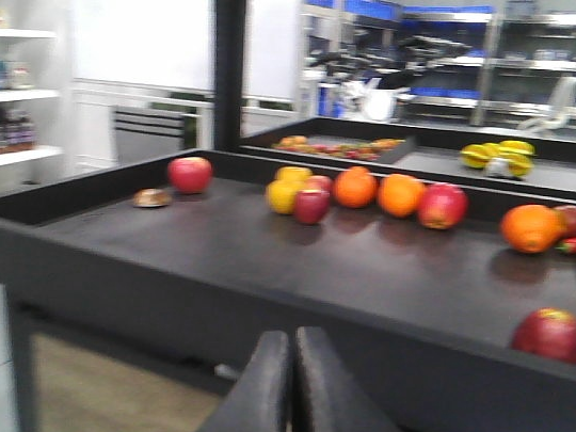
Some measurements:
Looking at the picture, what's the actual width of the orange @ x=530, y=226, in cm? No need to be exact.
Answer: It measures about 9 centimetres.
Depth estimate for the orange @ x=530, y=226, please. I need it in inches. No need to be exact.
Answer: 38 inches from the camera.
